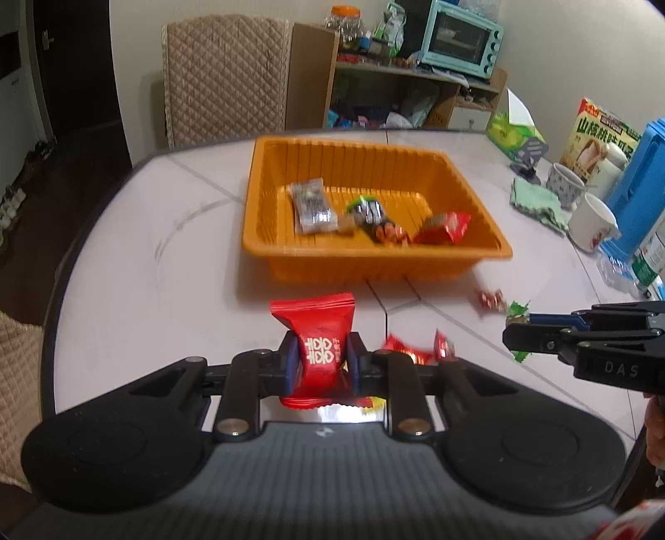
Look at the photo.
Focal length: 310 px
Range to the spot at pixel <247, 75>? Estimated at 91.3 centimeters.
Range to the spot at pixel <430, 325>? Estimated at 30.0 centimeters.
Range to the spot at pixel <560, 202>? Estimated at 51.6 centimeters.
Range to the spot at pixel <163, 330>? Estimated at 25.9 centimeters.
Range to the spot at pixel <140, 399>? Estimated at 6.3 centimeters.
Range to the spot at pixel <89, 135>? Estimated at 197.4 centimeters.
